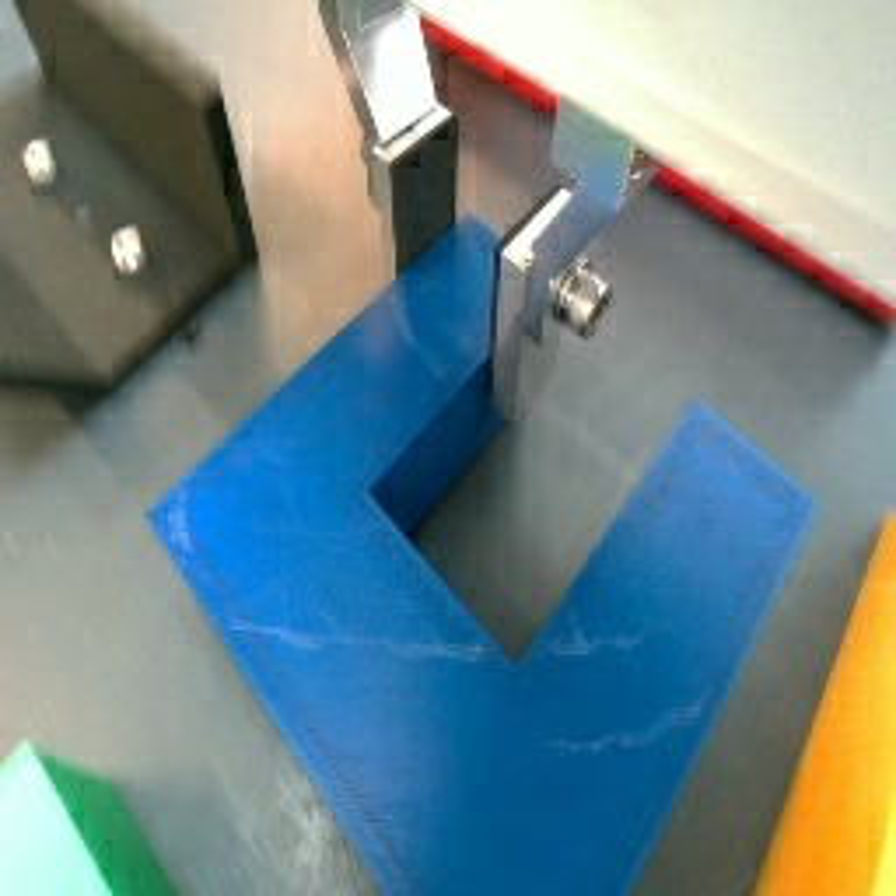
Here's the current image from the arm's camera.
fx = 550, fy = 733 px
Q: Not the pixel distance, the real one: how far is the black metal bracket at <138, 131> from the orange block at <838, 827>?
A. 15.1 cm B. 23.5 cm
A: B. 23.5 cm
